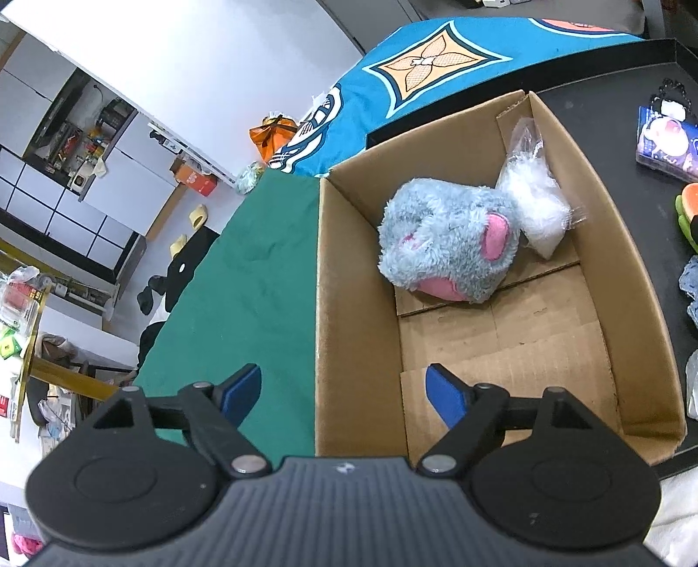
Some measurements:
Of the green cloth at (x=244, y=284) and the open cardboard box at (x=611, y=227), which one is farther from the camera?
green cloth

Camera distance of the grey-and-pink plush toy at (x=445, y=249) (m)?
0.171

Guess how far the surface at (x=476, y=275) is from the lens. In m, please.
0.176

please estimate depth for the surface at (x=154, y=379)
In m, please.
0.496

